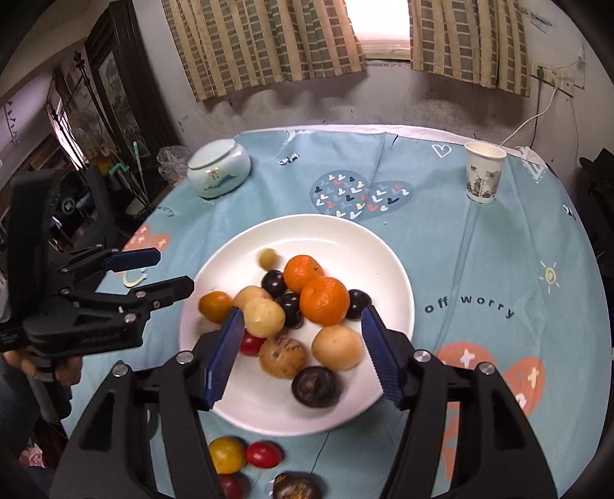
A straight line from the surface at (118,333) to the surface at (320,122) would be 1116 mm long.
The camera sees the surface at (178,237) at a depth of 390 mm.
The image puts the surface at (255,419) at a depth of 168 mm.
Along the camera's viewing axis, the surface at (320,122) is 986 mm out.
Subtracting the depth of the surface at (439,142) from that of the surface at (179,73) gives 538 mm.
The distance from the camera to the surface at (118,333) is 94 mm.
